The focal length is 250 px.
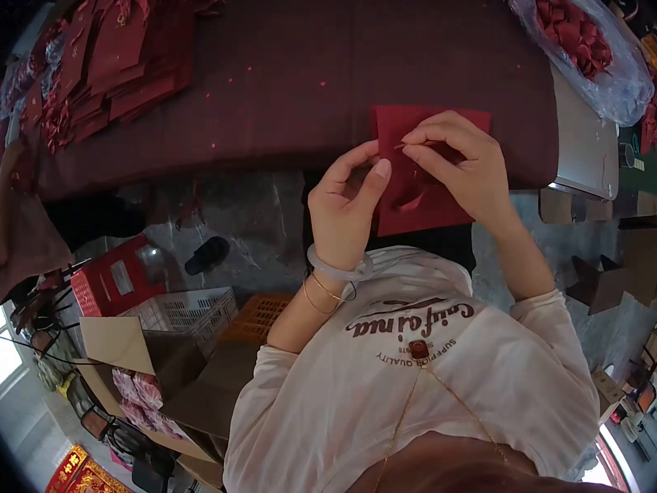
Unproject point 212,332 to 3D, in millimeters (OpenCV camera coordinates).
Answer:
(-498, 359, 946)

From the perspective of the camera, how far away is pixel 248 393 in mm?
234

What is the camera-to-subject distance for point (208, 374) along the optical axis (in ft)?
2.191

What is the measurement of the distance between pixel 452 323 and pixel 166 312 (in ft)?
5.267

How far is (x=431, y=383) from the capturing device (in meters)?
0.184

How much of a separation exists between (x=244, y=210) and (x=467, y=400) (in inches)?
42.74

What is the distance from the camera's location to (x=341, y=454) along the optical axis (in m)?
0.139

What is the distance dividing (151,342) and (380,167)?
3.222 feet

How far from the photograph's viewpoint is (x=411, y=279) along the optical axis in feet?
1.237

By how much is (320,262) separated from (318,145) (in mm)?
131

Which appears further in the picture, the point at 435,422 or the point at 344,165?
the point at 344,165

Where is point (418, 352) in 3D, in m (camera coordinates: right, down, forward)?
(0.088, 0.106, 0.223)

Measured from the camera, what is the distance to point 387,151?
211mm

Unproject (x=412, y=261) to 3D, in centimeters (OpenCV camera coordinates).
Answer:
(14.6, 2.5, 42.1)

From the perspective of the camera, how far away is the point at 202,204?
1.105 meters

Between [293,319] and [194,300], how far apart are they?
4.024ft

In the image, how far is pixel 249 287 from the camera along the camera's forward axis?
1.231 metres

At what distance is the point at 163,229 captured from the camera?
1.181m

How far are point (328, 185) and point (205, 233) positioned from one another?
1.112 metres
